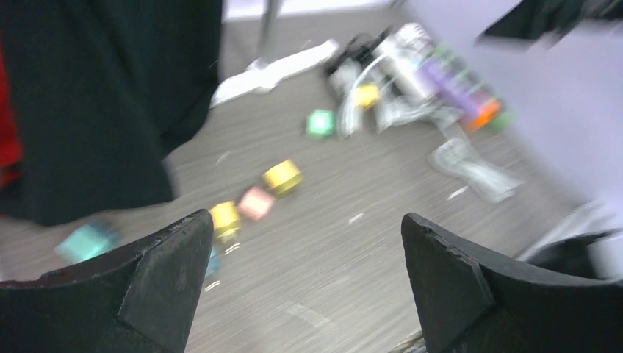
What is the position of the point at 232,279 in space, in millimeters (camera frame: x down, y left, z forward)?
(137, 108, 433)

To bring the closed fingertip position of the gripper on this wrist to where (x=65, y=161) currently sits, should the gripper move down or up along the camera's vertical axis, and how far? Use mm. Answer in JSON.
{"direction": "up", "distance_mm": 29}

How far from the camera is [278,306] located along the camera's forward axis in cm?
43.2

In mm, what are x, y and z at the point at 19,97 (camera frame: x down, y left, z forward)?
(-43, 153, 165)

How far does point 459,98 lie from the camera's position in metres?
0.651

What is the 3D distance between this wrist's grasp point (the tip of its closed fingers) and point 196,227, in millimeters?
49

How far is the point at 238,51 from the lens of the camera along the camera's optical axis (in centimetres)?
64.2

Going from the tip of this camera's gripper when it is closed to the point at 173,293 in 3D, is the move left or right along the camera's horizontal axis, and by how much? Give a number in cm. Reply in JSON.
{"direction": "left", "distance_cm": 4.4}

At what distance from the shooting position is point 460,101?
0.654 metres

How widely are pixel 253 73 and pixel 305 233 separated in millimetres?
310

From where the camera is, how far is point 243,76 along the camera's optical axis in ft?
1.928

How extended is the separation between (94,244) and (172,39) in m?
0.261

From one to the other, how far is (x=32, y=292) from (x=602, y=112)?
0.883m

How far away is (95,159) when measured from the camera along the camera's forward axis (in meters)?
0.218

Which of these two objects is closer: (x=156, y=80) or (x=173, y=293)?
(x=173, y=293)

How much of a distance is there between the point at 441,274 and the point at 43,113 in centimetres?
21.6

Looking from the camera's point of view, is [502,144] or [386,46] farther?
[502,144]

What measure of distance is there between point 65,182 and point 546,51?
0.874 metres

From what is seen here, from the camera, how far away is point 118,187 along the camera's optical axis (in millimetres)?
251

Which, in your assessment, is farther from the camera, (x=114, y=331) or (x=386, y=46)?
(x=386, y=46)

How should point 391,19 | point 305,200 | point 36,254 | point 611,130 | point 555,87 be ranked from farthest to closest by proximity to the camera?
1. point 391,19
2. point 555,87
3. point 611,130
4. point 305,200
5. point 36,254

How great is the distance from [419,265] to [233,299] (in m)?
0.356

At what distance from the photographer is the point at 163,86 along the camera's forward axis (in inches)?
14.91

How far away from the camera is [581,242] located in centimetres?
45.4

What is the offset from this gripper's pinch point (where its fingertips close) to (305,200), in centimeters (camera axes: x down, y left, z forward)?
(1.7, 0.8, 37.0)

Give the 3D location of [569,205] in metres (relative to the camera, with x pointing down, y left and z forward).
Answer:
(0.059, -0.567, 0.689)

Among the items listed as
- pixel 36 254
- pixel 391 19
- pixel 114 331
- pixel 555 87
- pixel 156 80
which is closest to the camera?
pixel 114 331
